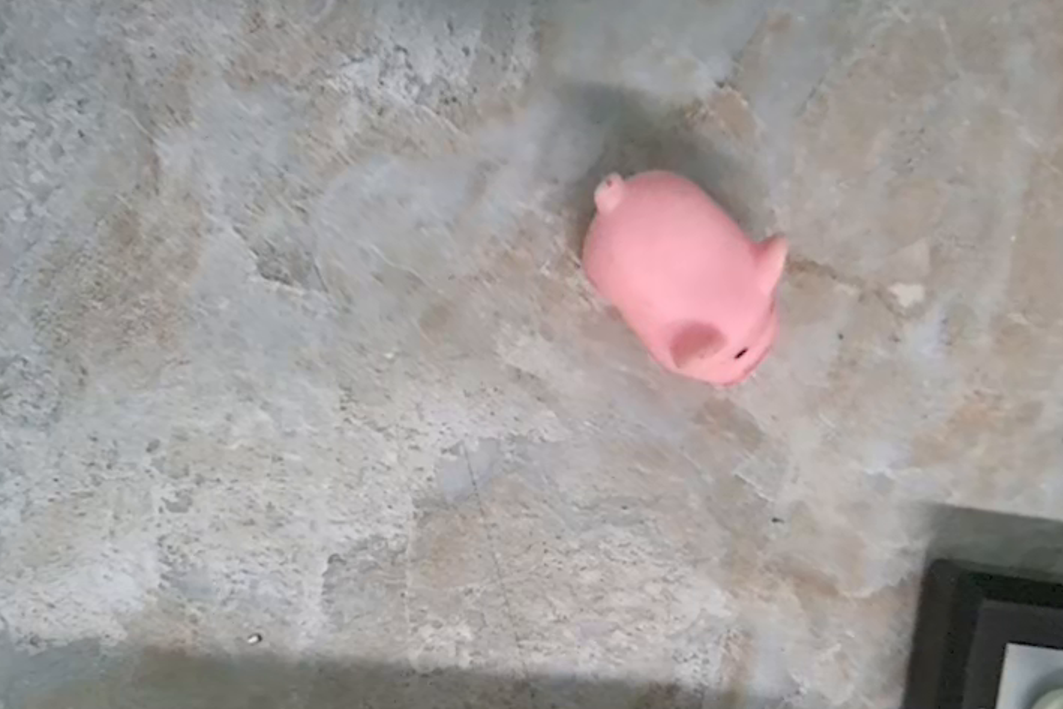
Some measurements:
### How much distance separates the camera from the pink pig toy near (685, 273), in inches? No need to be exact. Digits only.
8

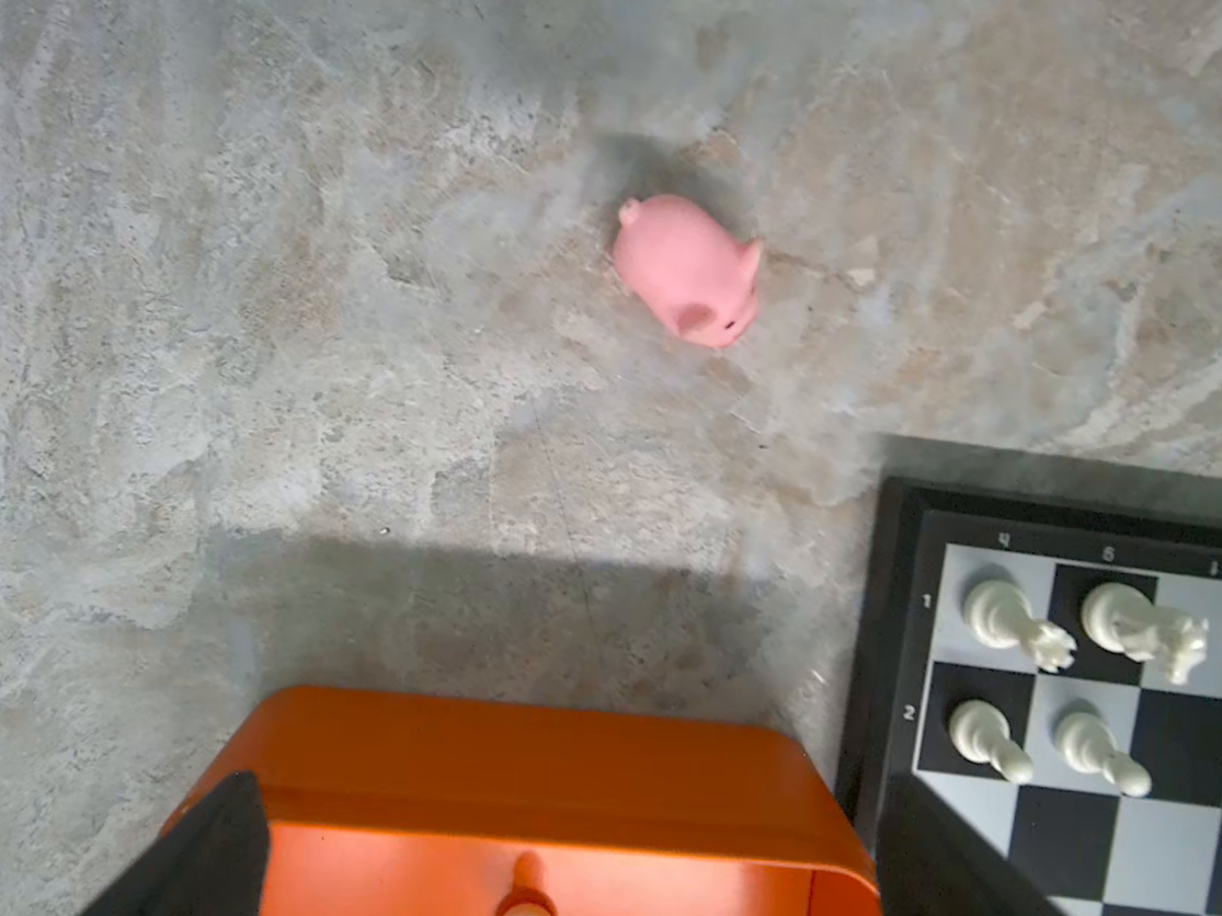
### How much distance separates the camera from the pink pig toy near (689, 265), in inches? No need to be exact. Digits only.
8

